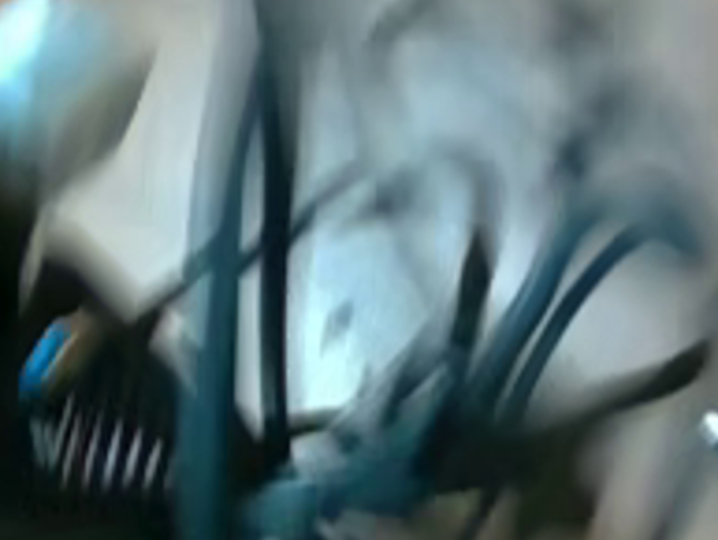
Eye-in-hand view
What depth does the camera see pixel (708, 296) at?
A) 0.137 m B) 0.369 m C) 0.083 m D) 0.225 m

B) 0.369 m

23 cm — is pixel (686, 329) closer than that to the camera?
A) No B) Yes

A) No

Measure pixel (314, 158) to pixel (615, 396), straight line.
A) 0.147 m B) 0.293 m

A) 0.147 m

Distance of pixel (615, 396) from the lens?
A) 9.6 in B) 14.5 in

B) 14.5 in

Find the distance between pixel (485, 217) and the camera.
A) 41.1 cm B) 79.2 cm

A) 41.1 cm

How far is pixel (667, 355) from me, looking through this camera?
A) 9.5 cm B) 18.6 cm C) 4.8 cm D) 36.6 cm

D) 36.6 cm

